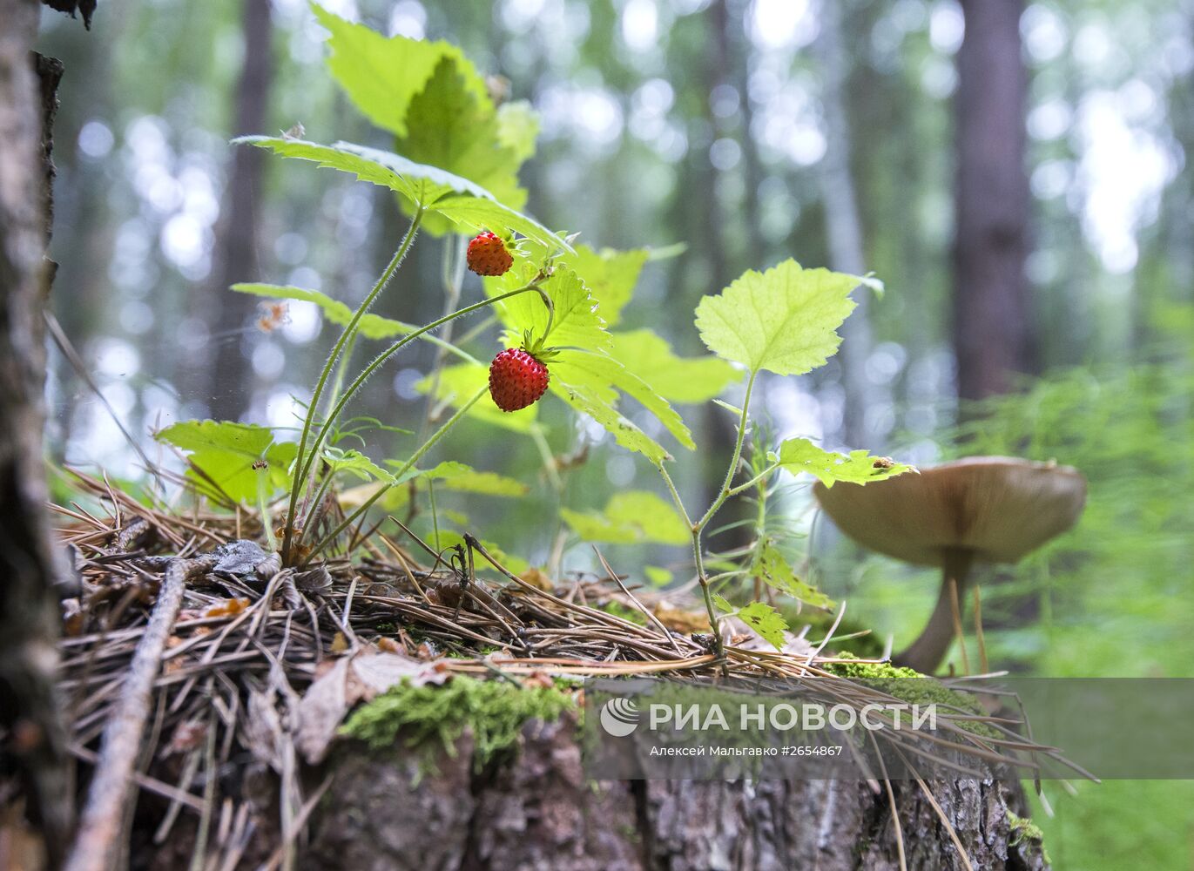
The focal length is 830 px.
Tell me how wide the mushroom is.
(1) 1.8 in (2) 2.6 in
2
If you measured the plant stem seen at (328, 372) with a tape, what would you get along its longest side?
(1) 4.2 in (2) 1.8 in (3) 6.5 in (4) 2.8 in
4
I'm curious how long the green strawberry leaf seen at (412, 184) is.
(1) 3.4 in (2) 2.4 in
2
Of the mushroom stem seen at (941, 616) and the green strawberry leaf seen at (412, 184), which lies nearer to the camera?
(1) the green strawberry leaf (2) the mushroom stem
1
